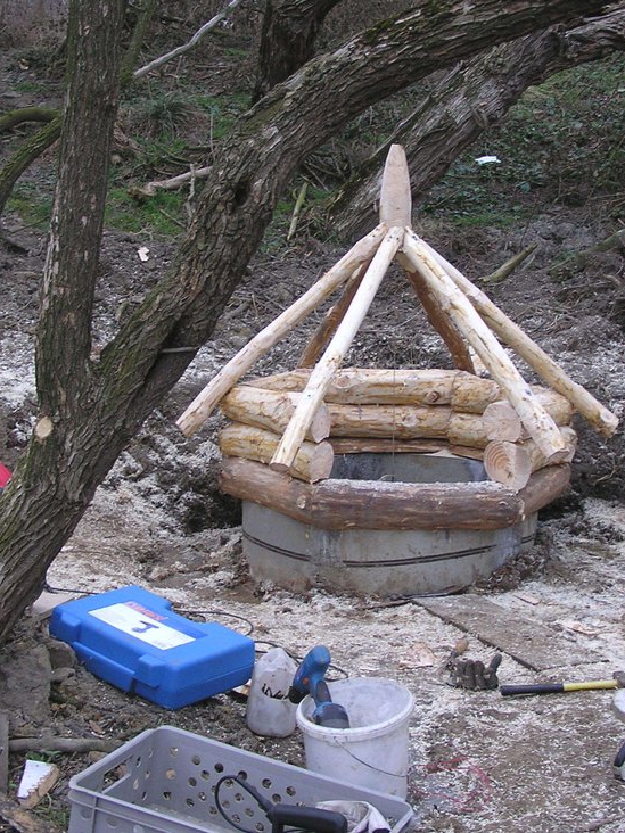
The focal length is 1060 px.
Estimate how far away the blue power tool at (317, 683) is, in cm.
324.4
